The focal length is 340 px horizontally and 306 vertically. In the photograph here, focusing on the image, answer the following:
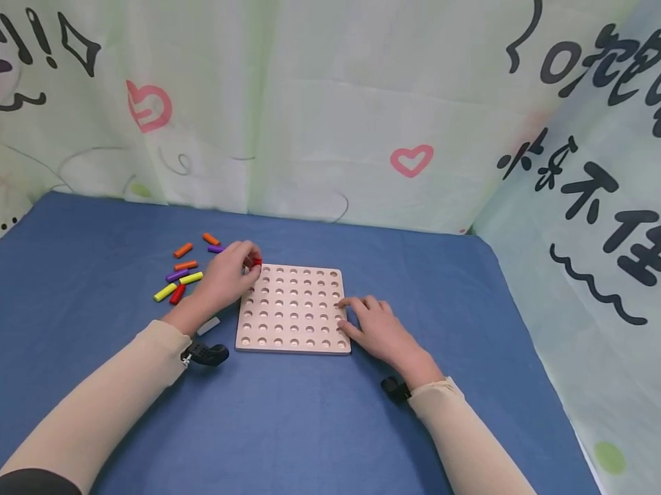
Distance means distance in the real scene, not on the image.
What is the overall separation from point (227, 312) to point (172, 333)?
151mm

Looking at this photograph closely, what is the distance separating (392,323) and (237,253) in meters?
0.273

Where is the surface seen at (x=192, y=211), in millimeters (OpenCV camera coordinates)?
(-310, -89, 727)

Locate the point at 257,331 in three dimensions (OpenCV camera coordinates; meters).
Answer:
(-0.122, 0.155, 0.546)

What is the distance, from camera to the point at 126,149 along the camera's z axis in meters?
0.580

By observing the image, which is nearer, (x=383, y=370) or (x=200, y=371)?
(x=200, y=371)

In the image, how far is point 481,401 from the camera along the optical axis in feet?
1.846

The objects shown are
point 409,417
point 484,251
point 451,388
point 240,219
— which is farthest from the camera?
point 484,251

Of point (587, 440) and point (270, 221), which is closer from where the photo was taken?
point (587, 440)

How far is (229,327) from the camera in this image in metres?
0.544

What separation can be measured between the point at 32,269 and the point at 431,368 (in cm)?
67.4

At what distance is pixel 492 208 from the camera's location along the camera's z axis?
841mm

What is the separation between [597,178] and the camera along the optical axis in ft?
1.872

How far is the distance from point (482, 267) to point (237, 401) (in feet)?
1.945

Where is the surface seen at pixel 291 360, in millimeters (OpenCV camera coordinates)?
(-65, 203, 537)

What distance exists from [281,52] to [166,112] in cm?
24.8

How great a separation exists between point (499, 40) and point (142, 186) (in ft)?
2.271

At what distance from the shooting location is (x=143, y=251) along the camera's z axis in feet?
2.004

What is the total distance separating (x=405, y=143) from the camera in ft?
2.123

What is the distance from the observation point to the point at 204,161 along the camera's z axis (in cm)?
64.6

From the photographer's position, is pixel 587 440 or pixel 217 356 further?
pixel 587 440

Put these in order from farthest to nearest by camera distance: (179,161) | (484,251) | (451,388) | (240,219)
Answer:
1. (484,251)
2. (240,219)
3. (179,161)
4. (451,388)

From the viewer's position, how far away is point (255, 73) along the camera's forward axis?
1.695ft
